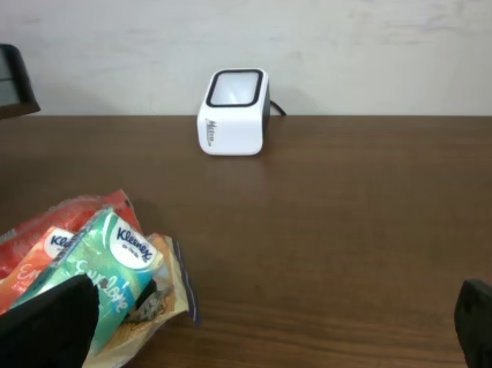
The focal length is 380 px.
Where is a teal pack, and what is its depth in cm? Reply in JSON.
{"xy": [110, 254], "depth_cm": 23.4}
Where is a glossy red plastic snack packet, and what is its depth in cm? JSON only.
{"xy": [2, 253], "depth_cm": 31.1}
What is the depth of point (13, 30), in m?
0.654
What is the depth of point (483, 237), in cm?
35.2
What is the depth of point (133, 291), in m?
0.240
